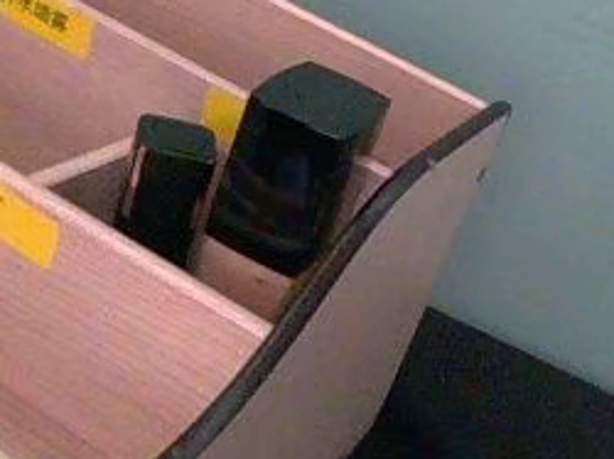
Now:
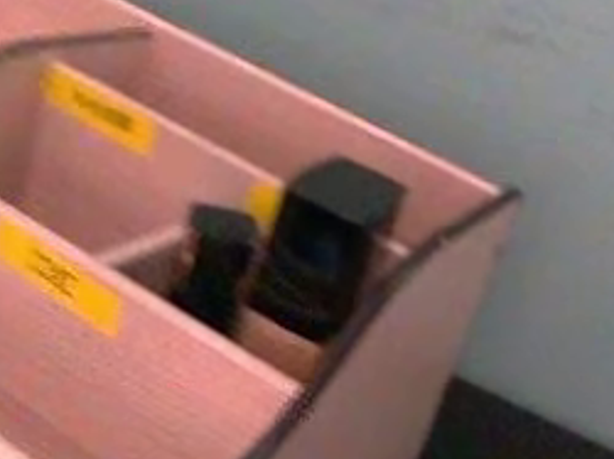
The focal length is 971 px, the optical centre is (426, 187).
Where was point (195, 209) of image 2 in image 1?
[144, 122]
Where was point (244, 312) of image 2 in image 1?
[202, 241]
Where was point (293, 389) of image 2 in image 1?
[263, 330]
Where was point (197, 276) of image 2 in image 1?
[148, 198]
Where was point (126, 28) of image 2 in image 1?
out of view
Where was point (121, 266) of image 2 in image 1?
[60, 187]
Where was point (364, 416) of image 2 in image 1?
[339, 356]
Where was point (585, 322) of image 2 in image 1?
[563, 247]
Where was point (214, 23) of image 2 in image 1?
out of view
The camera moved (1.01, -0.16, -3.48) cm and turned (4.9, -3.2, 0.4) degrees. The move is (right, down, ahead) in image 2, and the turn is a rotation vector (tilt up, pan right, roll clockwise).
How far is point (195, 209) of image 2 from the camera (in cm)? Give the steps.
Match in image 1: (144, 122)
Lens distortion: small
With the camera's turn undone = (144, 122) rotated by (-4.9, 3.2, -0.4) degrees = (202, 207)
Shift in x = 202 - 195 = 7 px, too small to triangulate
Estimated depth ≈ 28.7 cm
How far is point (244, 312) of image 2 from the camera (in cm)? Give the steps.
Match in image 1: (202, 241)
Lens distortion: small
With the camera's turn undone = (202, 241) rotated by (-4.9, 3.2, -0.4) degrees = (258, 325)
Shift in x = 258 - 244 = 14 px
Pixels from centre = 258 - 426 = -168 px
Depth = (focal length * move right - pixels from centre * move ahead) / shift = (971 * 1.01 - (-168) * (-3.48)) / 14 = (980.71 - 584.64) / 14 = 396.07 / 14 = 28.3 cm
